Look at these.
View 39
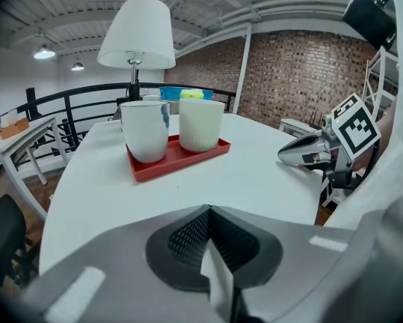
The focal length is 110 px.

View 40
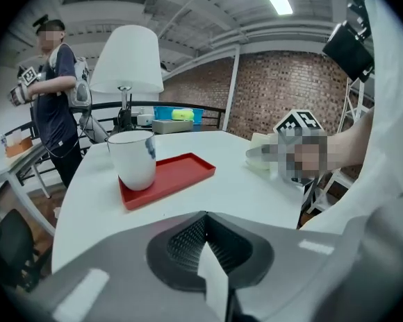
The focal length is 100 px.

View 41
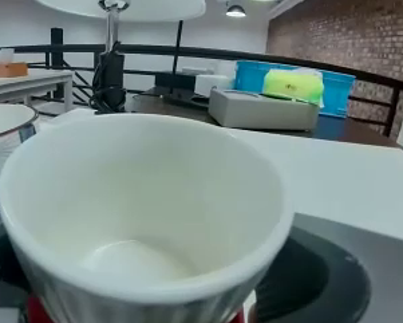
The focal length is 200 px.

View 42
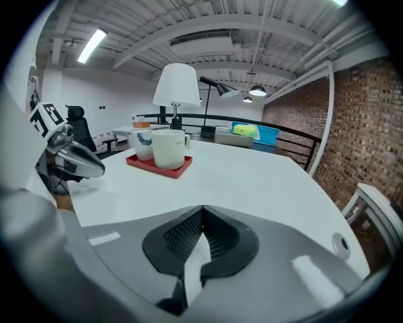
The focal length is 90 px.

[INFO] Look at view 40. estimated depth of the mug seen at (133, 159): 13.6cm
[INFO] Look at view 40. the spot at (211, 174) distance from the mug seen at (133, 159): 16.5cm
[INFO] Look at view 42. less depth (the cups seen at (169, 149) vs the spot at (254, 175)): The cups seen at (169, 149)
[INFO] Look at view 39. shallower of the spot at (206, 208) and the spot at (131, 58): The spot at (206, 208)
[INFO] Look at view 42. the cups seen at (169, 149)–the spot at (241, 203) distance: 19.6cm
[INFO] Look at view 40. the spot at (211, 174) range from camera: 24.4cm
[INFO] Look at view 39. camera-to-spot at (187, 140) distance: 21.6cm
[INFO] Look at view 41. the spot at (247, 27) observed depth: 487.2cm
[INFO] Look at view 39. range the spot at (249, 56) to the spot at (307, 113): 165.3cm
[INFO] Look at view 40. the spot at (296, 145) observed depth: 16.7cm
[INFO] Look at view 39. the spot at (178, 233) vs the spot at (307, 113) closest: The spot at (178, 233)
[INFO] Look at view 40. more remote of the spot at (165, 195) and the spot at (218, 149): The spot at (218, 149)
